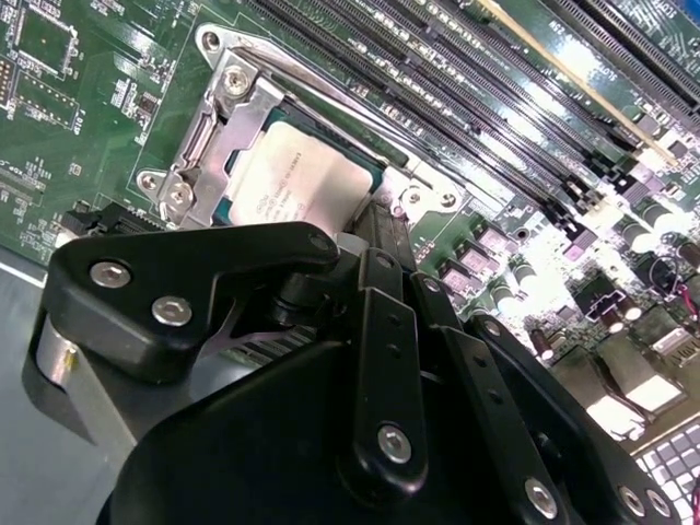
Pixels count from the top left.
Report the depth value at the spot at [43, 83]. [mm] ~143 mm.
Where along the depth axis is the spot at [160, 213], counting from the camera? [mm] ~164 mm.
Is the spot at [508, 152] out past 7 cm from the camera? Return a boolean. True
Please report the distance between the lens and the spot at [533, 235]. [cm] ~16.3 cm.
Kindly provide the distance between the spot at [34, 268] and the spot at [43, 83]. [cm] ~7.8 cm.
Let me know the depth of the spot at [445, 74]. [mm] ~133 mm.
